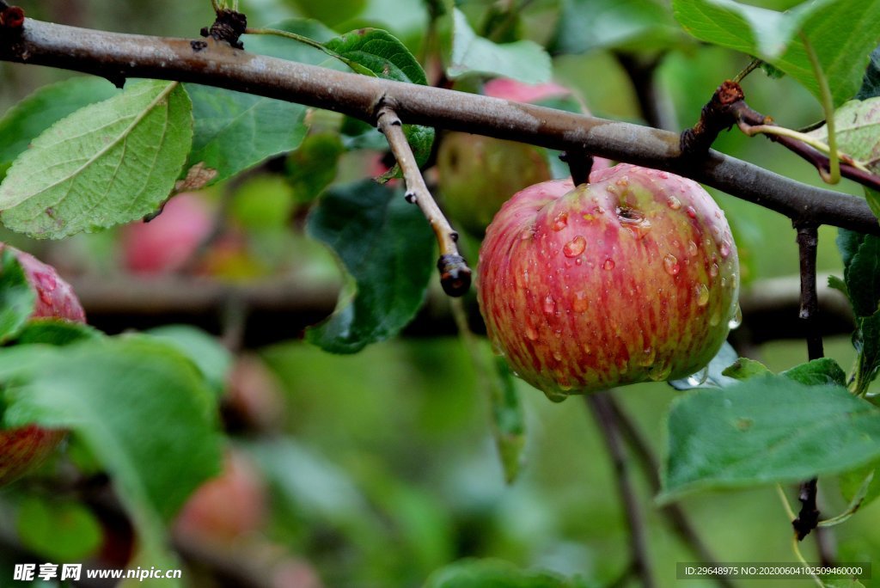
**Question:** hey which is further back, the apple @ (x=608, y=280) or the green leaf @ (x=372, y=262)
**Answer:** the green leaf

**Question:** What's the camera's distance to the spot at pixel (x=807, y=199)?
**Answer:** approximately 0.329 m

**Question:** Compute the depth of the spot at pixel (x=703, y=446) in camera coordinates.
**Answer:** approximately 0.280 m

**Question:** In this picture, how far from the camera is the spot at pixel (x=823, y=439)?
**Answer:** approximately 0.284 m

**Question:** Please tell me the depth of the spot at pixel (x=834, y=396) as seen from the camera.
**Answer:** approximately 0.301 m

